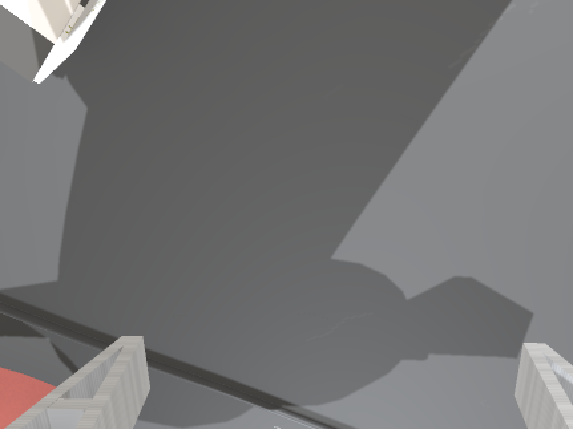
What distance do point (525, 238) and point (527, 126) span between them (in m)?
0.031

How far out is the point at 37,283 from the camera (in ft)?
0.566

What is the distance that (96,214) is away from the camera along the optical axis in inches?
6.07

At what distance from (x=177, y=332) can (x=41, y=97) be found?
0.078m

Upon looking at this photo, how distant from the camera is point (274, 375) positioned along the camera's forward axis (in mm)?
185

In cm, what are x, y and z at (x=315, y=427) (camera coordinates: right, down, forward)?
(1.0, 7.2, 19.5)

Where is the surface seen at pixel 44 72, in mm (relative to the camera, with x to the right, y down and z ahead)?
(-45, -26, 113)

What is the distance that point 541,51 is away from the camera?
0.378ft

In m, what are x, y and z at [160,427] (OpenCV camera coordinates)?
(-0.045, 0.077, 0.210)

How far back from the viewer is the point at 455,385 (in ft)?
0.585

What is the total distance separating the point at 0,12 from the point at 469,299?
12.5 centimetres

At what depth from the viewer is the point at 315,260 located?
0.508ft

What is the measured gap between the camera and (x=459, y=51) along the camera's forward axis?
11.7 centimetres

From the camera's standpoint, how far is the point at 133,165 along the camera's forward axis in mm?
144

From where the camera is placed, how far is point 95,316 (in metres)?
0.178
